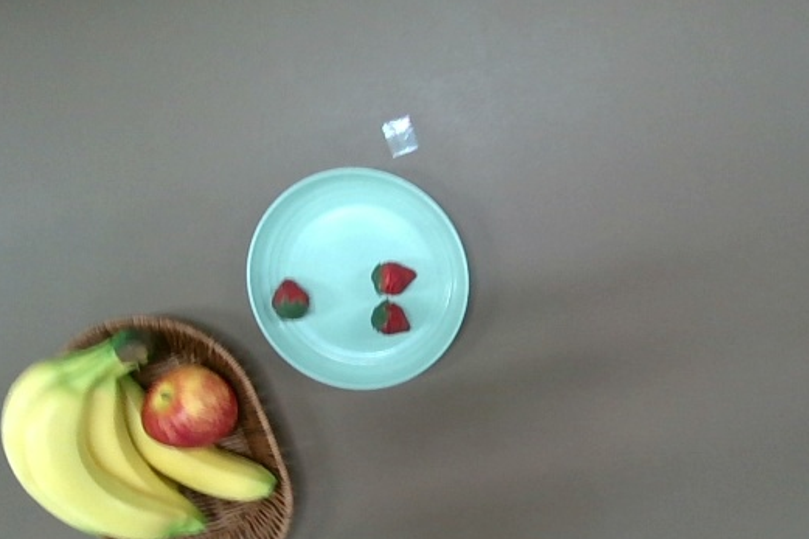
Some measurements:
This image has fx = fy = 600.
The span of the mint-green plate seen at 340,222 from edge to edge is 8 inches.
The strawberry seen at 390,277 is at a depth of 21 inches.
The scene depth at the mint-green plate seen at 340,222 is 21 inches.
